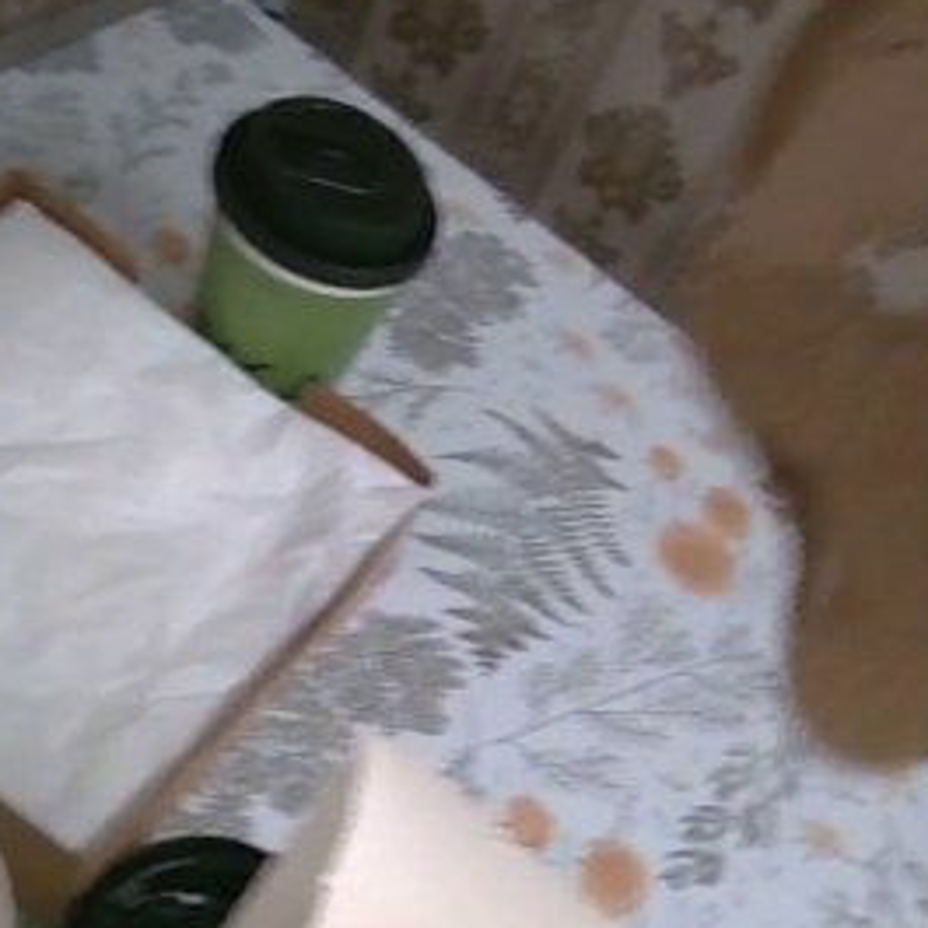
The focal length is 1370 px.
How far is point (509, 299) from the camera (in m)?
0.689
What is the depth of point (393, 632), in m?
0.545
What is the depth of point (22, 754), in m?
0.407
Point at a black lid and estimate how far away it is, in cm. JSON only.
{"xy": [316, 183], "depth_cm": 48.9}
